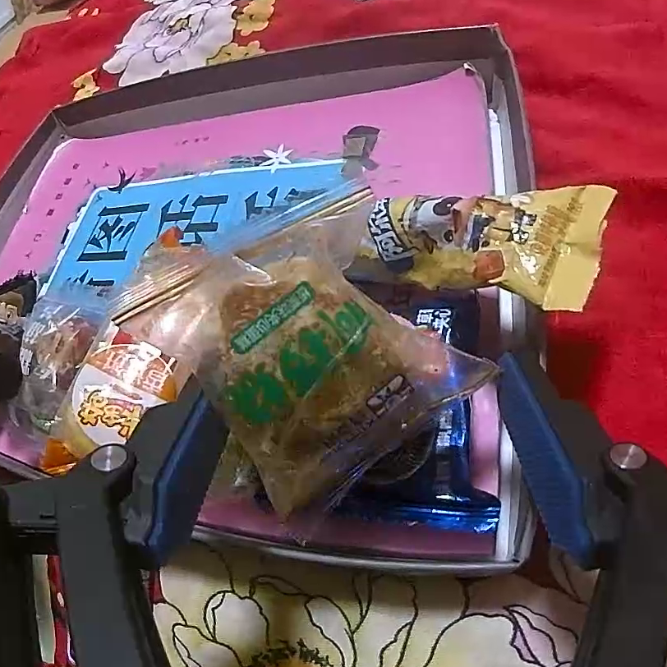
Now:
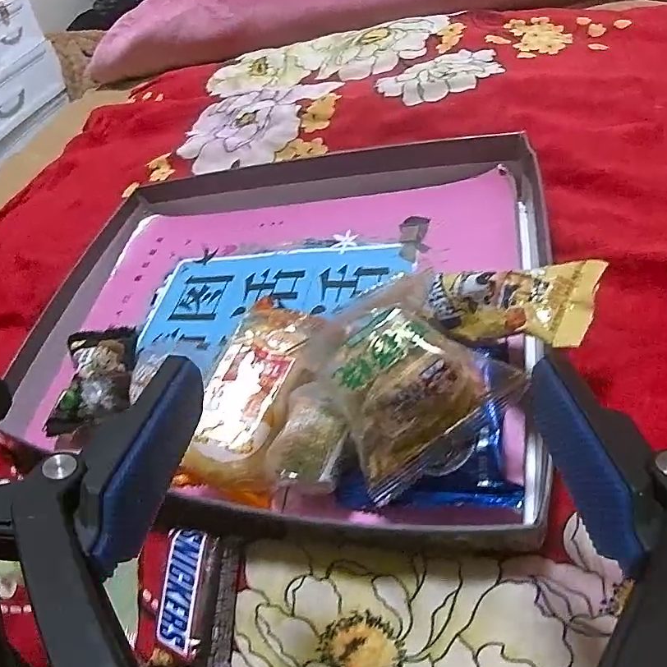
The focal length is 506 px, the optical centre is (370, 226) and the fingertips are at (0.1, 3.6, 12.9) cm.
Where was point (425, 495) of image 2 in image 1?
[370, 506]
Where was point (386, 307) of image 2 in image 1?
[318, 242]
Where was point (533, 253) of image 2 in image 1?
[509, 173]
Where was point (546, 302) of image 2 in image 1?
[533, 244]
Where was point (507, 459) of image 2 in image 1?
[474, 462]
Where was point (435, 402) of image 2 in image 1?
[378, 385]
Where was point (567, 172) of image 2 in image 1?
[549, 76]
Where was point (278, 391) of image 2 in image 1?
[182, 355]
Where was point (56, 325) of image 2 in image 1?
out of view
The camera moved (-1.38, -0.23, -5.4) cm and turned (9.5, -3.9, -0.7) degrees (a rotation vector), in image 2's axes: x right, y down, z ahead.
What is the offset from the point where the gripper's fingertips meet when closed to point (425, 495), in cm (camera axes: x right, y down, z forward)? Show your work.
In image 1: (370, 506)
Lens distortion: large, but it has little effect on this depth
With the camera's turn undone = (370, 506) rotated by (-9.5, 3.9, 0.7) degrees = (402, 629)
Shift in y = 629 - 495 = 134 px
Pixels from centre = 629 - 226 = 403 px
Depth = (focal length · move down - pixels from centre · move ahead) / shift = (506 · (-0.23) - 403 · (-5.4)) / 134 = (-116.38 - (-2176.2)) / 134 = 2059.82 / 134 = 15.4 cm
Right of the camera ≈ 1.9 cm
Down from the camera ≈ 9.2 cm
From the fingertips = (right, down, depth) - fingertips = (1.9, 9.2, 15.4) - (0.1, 3.6, 12.9) = (1.8, 5.6, 2.5) cm
Between the fingers? no
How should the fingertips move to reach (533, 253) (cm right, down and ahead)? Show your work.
In image 1: (509, 173)
Lens distortion: too large to triangulate
Estimated depth ≈ 24.5 cm
Right of the camera ≈ 8.2 cm
Down from the camera ≈ 1.4 cm
From the fingertips = (right, down, depth) - fingertips = (8.2, 1.4, 24.5) - (0.1, 3.6, 12.9) = (8.1, -2.2, 11.6) cm
Between the fingers? no
